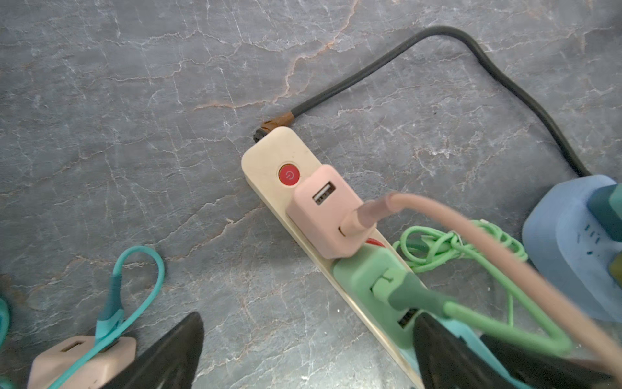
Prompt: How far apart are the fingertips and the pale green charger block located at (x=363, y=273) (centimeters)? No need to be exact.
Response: 3cm.

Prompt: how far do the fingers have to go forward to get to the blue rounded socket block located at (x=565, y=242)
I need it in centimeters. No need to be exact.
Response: 8cm.

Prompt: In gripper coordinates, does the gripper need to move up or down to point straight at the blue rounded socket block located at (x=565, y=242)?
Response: Down.

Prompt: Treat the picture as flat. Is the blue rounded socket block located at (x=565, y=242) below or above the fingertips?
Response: Above.

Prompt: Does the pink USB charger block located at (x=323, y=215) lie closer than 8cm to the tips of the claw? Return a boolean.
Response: True

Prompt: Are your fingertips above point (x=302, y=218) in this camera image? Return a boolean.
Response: False.

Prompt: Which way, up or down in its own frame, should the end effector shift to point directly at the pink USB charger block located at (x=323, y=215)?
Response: Up.

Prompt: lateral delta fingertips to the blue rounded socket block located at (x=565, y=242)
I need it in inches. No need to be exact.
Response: 8in right.

